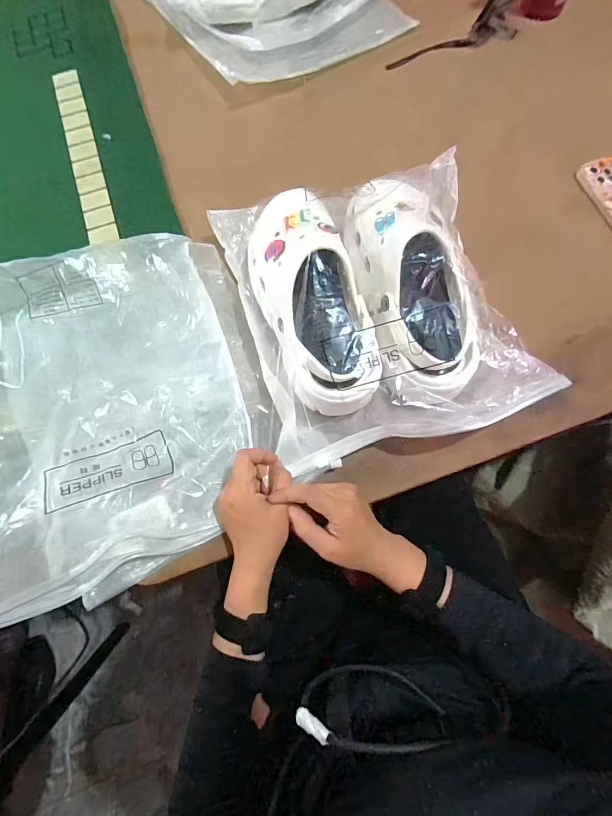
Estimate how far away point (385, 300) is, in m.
0.341
